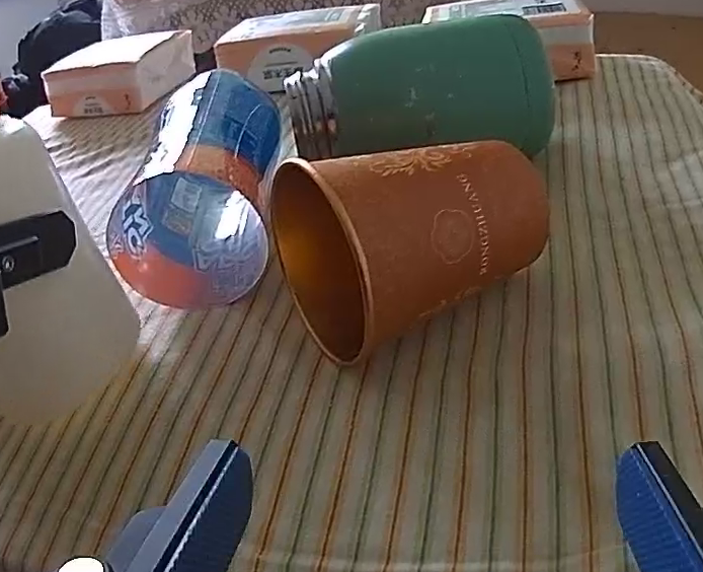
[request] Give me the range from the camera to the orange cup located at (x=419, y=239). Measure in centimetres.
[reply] The orange cup located at (x=419, y=239) sits about 19.2 centimetres away.
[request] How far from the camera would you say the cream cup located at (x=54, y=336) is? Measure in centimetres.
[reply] I'd estimate 20.2 centimetres.
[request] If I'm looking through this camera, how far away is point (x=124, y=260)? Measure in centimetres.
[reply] 24.8 centimetres from the camera.
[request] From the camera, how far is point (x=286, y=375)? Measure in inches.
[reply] Approximately 8.9 inches.
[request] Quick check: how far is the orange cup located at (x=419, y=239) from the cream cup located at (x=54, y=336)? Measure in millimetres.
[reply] Just about 130 millimetres.
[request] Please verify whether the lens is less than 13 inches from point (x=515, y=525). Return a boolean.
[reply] true
